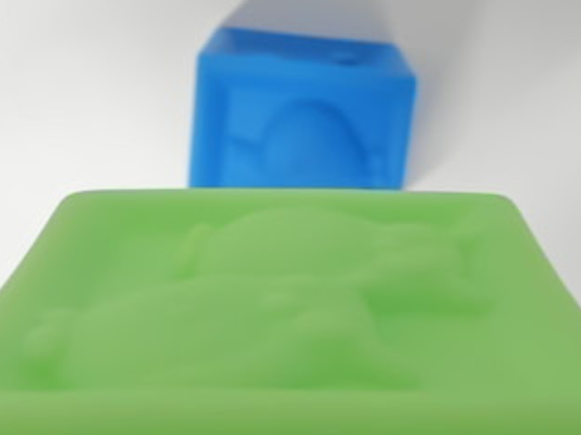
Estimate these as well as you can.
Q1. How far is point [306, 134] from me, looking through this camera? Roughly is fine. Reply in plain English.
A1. The distance from the camera to point [306, 134] is 0.23 meters.

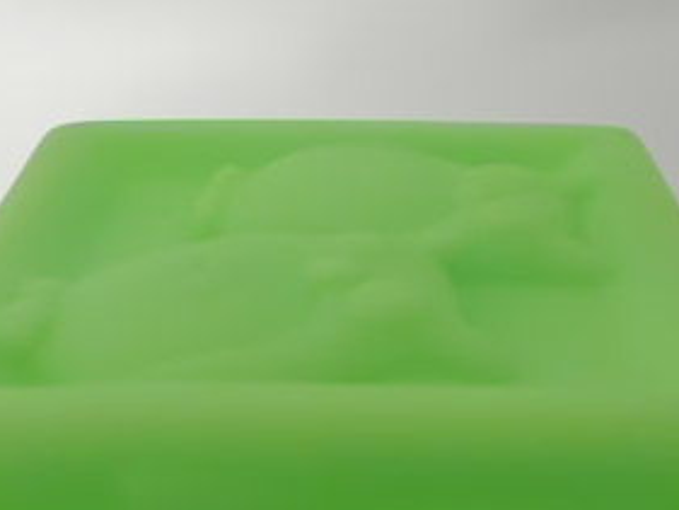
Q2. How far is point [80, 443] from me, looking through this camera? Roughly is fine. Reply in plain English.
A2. The distance from the camera to point [80, 443] is 0.07 meters.

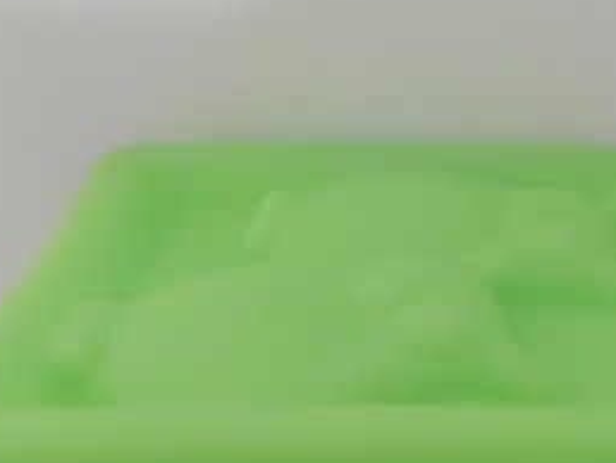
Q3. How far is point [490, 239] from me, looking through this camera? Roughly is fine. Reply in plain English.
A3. The distance from the camera to point [490, 239] is 0.09 meters.

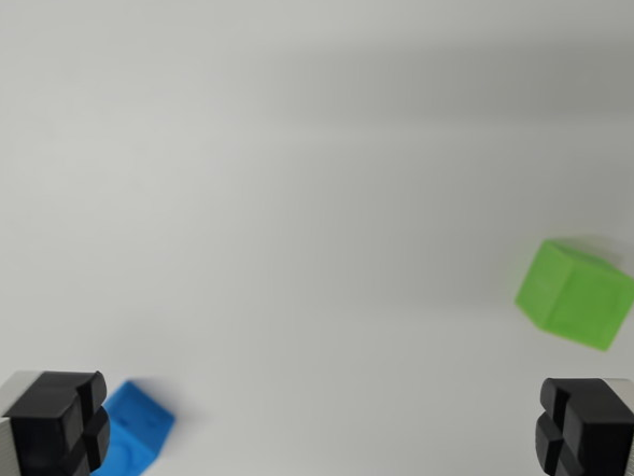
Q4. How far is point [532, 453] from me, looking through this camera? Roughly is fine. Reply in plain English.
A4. The distance from the camera to point [532, 453] is 0.47 meters.

